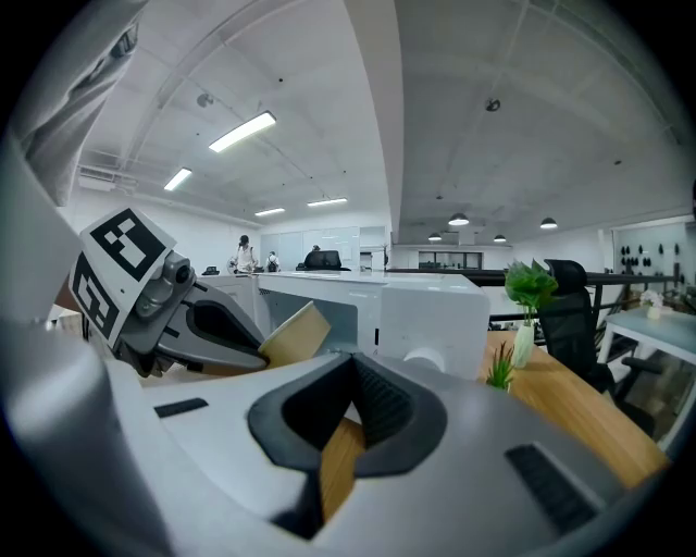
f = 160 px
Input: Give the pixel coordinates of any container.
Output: (296, 332)
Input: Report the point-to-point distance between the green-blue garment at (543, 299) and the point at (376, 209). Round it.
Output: no green-blue garment in this image
